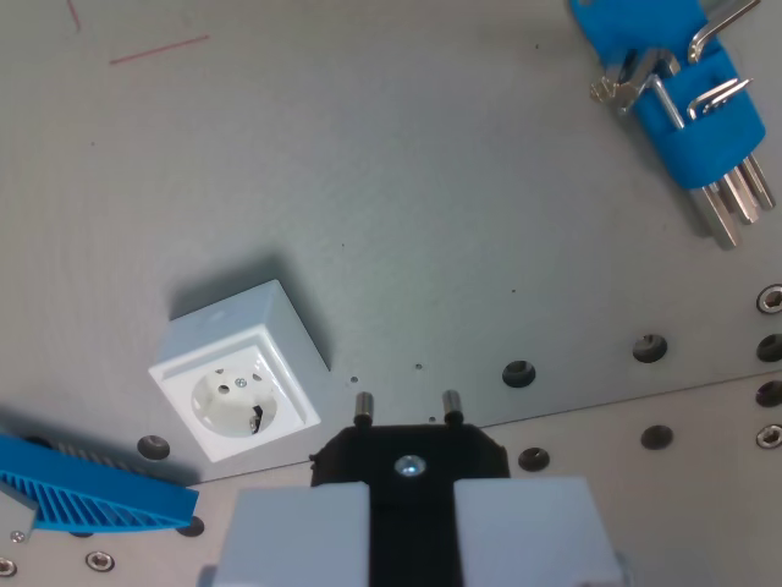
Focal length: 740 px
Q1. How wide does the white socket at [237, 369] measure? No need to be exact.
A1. Approx. 7cm.

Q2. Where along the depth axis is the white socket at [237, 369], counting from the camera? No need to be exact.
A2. Approx. 35cm.

